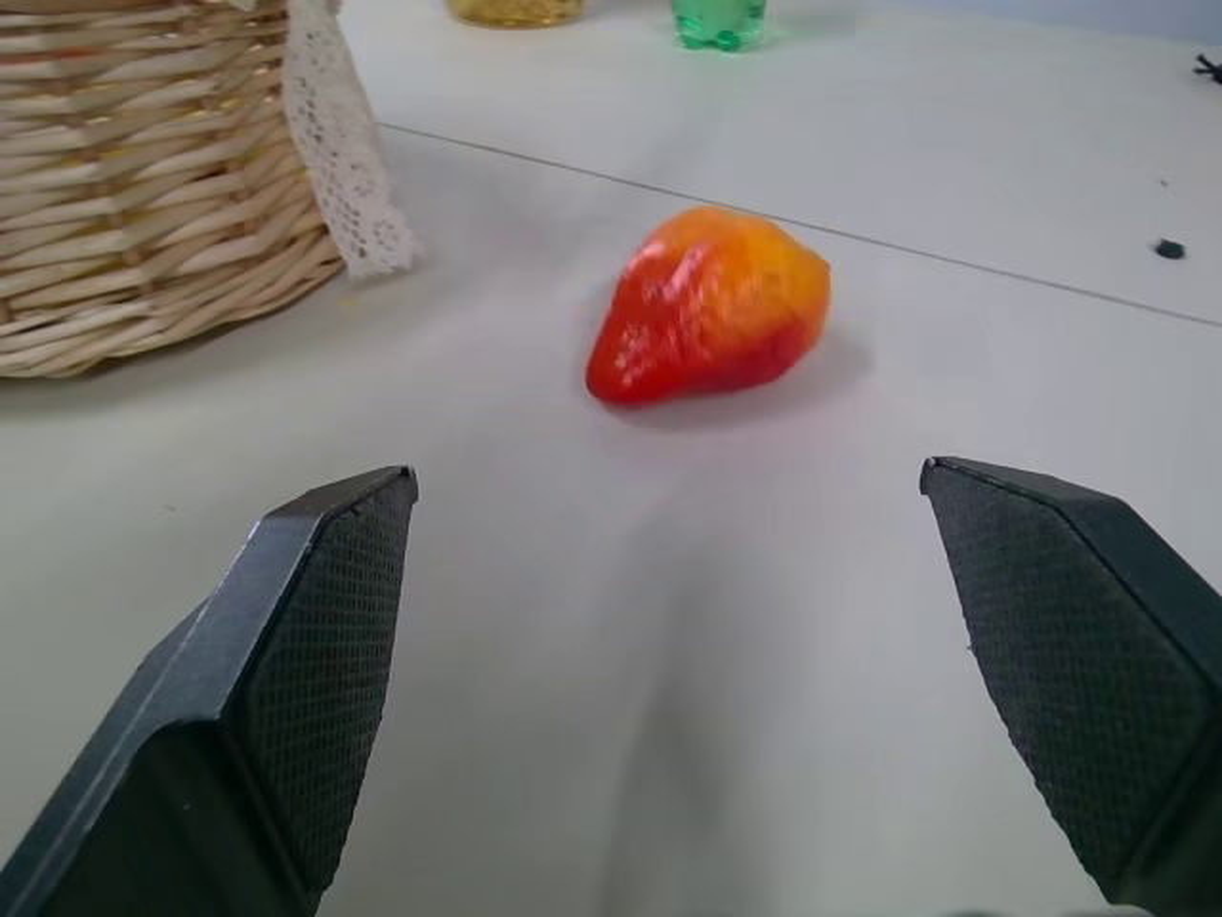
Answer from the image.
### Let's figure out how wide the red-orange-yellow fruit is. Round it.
Roughly 6 cm

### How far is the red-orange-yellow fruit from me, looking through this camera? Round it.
Roughly 20 cm

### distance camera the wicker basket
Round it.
Roughly 21 cm

